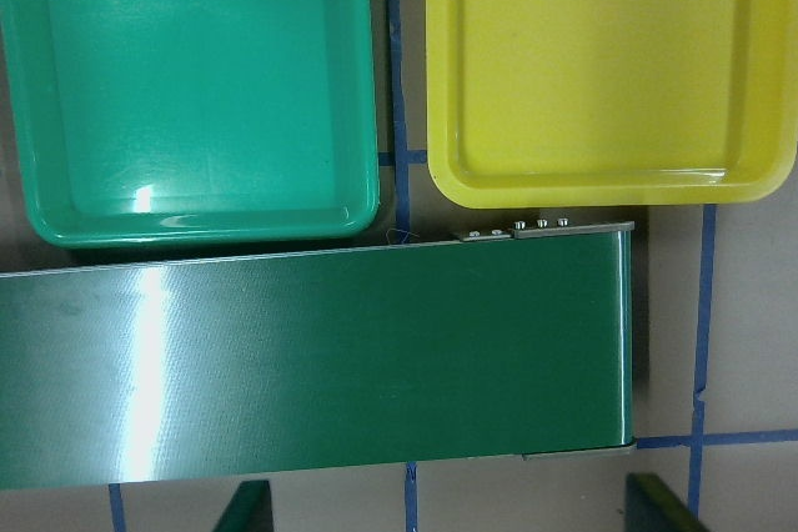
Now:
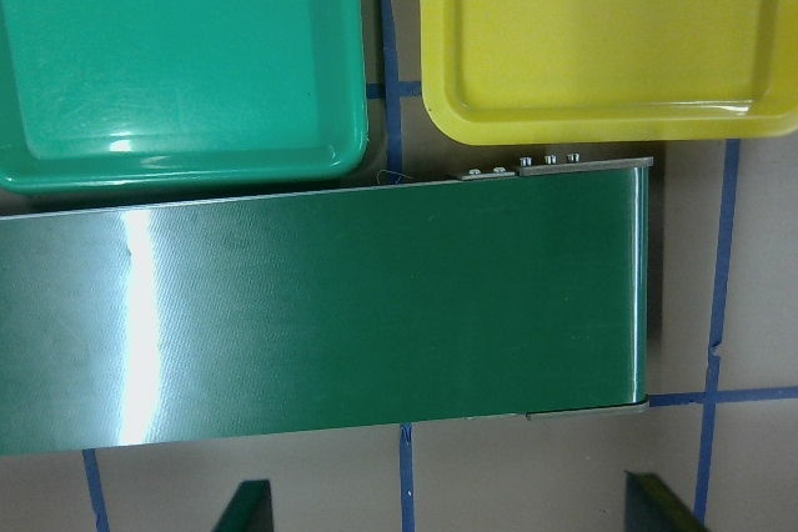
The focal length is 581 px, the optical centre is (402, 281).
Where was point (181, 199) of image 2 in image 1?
[209, 253]
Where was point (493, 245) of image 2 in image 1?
[492, 299]
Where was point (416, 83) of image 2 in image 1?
[422, 151]
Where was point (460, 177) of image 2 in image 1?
[461, 238]
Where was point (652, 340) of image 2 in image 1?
[641, 385]
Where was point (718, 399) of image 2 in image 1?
[704, 441]
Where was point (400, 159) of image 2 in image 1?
[407, 218]
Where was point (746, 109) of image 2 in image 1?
[720, 176]
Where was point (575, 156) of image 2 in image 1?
[564, 221]
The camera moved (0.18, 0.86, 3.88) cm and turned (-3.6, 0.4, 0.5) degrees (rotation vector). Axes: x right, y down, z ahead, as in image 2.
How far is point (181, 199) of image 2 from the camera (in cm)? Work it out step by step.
In image 1: (209, 253)
Lens distortion: small
With the camera's turn undone = (209, 253) rotated by (3.6, -0.4, -0.5) degrees = (203, 218)
Disparity in x = 203 - 181 = 22 px
Pixels from centre = 203 - 402 = -199 px
Depth = (focal length * move right - pixels from centre * move ahead) / disparity = (581 * 0.18 - (-199) * 3.88) / 22 = (104.58 - (-772.12)) / 22 = 876.7 / 22 = 39.9 cm
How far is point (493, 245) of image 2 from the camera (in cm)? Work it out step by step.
In image 1: (492, 299)
Lens distortion: small
With the camera's turn undone = (492, 299) rotated by (3.6, -0.4, -0.5) degrees = (488, 262)
Disparity in y = 262 - 245 = 17 px
Pixels from centre = 262 - 281 = -19 px
Depth = (focal length * move down - pixels from centre * move ahead) / disparity = (581 * 0.86 - (-19) * 3.88) / 17 = (499.66 - (-73.72)) / 17 = 573.38 / 17 = 33.7 cm
